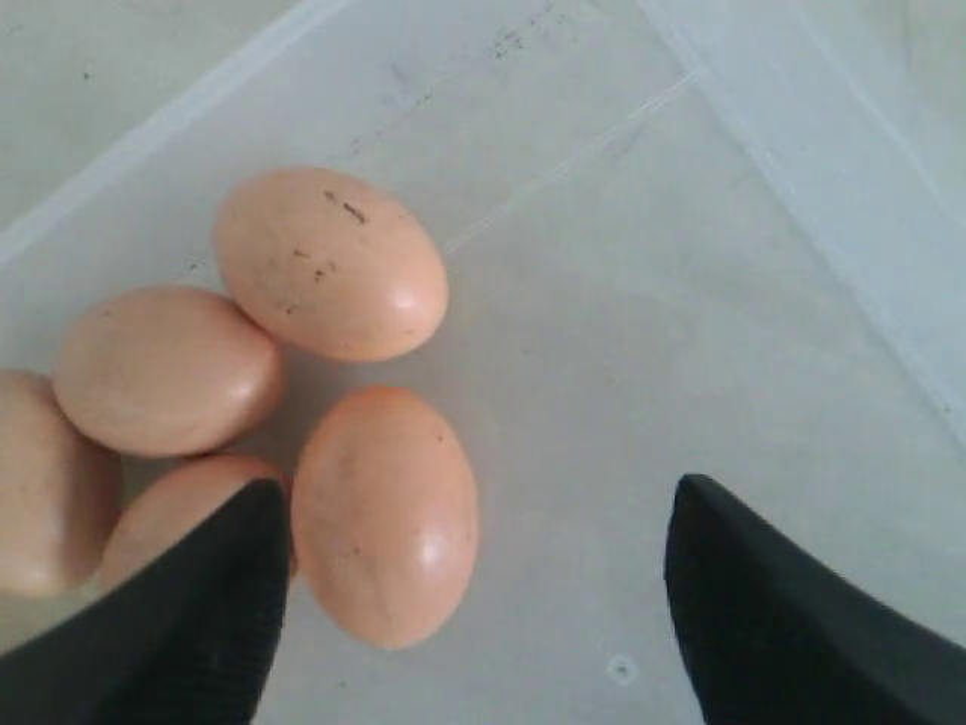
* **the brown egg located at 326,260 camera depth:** 15.6cm.
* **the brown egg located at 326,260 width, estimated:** 3.9cm.
